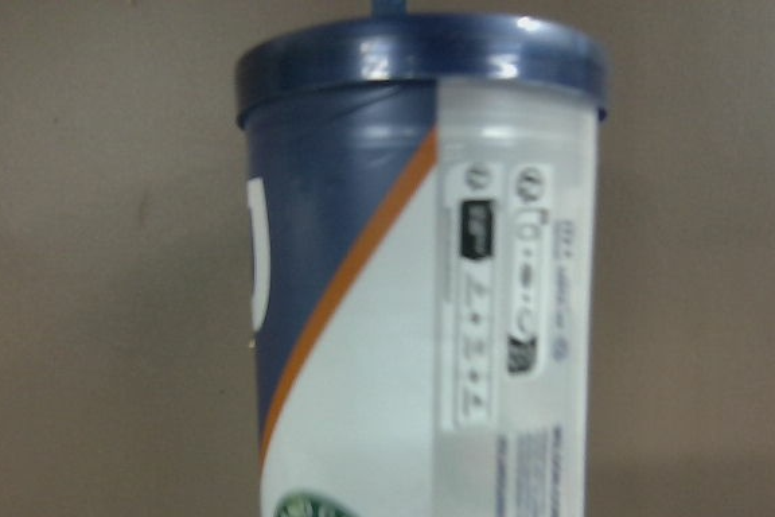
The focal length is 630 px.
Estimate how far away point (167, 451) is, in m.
0.184
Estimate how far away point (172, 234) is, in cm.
18.0
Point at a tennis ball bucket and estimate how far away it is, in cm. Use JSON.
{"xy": [427, 337], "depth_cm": 10.5}
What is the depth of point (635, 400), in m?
0.187
